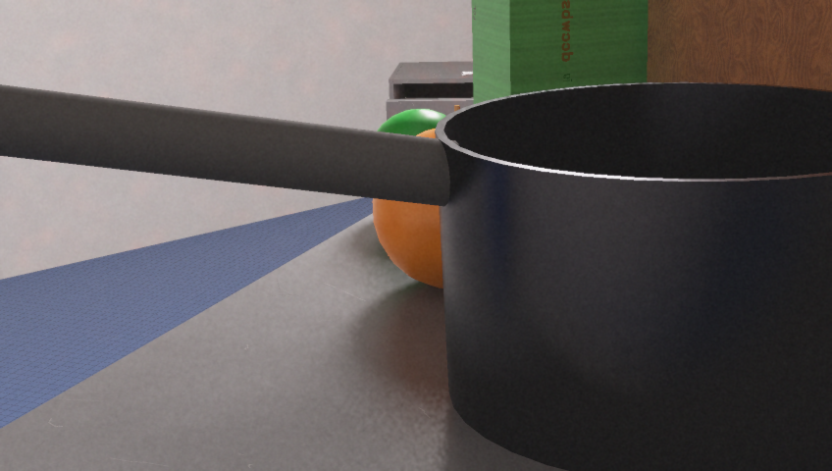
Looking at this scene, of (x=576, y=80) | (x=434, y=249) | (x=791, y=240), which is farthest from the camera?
(x=576, y=80)

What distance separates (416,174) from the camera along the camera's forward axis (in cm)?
44.4

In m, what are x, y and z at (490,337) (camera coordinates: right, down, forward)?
(0.024, 0.032, 0.439)

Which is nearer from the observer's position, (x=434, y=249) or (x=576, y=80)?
(x=434, y=249)

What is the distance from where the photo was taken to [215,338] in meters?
0.555

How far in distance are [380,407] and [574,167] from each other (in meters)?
0.133

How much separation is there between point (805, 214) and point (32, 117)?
23.0cm

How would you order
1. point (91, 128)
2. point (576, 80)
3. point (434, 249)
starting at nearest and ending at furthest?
point (91, 128)
point (434, 249)
point (576, 80)

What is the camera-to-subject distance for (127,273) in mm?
3607

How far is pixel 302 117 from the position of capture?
411.3 cm

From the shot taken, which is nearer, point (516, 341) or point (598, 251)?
point (598, 251)

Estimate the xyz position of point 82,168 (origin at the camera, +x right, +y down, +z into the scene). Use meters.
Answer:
(-0.890, -0.180, 3.680)

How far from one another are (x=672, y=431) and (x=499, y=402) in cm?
5.9

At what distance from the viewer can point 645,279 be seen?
0.398m

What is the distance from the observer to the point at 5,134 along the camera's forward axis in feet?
1.374

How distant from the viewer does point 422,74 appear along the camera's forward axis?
196.9 cm

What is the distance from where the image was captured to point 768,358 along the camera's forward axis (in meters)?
0.401

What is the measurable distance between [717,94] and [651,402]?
17.7 cm

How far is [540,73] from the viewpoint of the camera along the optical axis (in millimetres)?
745

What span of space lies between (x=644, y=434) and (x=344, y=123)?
383.9 centimetres

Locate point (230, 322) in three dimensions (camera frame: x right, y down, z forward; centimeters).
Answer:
(-7.7, 3.6, 57.4)

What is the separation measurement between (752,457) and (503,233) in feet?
0.327
